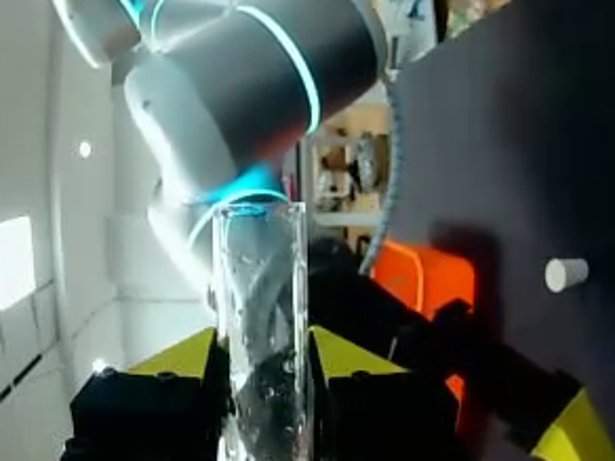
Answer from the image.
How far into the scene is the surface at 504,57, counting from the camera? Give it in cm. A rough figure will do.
Depth: 35 cm.

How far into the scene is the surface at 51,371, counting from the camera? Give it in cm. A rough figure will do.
Depth: 329 cm.

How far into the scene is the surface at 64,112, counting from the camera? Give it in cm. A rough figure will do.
Depth: 342 cm.

